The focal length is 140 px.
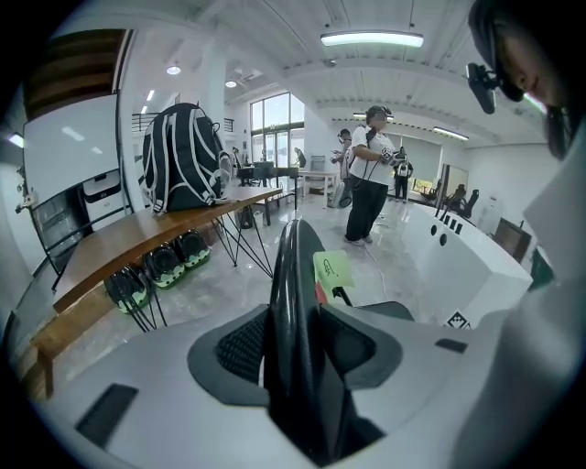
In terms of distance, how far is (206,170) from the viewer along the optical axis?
0.41 meters

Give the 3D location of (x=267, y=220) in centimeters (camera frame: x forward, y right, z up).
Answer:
(206.6, -41.9, 24.6)

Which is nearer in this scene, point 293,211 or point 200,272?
point 200,272

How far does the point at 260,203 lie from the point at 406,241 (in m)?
2.17

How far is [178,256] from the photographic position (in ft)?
3.48

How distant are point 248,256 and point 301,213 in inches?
59.98

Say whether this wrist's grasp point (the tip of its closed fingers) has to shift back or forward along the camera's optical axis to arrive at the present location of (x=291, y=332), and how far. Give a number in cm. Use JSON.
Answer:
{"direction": "back", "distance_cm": 2.1}

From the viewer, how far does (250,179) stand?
2.02 metres

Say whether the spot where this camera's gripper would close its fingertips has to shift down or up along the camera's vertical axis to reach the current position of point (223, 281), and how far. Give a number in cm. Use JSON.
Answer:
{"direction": "down", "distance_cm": 34.2}

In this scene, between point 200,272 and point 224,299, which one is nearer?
point 224,299

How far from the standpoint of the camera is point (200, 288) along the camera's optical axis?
3.325 feet

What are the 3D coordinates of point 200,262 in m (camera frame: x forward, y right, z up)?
(1.232, -0.966, -0.263)

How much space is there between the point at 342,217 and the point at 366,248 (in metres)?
1.07

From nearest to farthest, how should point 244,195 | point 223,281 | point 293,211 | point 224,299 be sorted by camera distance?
point 244,195 → point 224,299 → point 223,281 → point 293,211

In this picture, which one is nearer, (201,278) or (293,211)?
(201,278)

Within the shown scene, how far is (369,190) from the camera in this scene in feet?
4.21

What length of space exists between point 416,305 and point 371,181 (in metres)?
1.19

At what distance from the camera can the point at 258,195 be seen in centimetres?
63.4

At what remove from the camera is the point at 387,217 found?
2585 mm

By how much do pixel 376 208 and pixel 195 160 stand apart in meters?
1.65

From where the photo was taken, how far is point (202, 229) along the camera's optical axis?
1.45 meters

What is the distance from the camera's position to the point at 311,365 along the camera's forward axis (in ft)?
0.25

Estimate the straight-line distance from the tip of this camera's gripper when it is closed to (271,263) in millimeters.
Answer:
1282

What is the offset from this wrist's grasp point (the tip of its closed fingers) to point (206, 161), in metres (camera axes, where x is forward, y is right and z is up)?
(0.290, -0.318, 0.315)

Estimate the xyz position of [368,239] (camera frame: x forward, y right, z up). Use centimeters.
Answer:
(168.7, 95.2, -4.0)

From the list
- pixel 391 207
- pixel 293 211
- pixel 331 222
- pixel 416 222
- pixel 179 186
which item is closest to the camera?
pixel 179 186

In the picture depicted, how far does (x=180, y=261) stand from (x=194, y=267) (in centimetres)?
16.3
